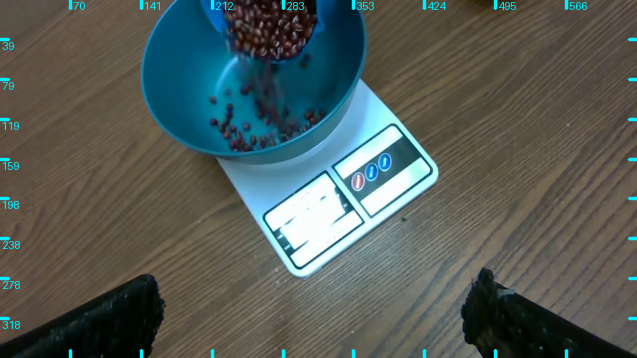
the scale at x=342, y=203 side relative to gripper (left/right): Right.
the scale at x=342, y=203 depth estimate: 27.2 cm.
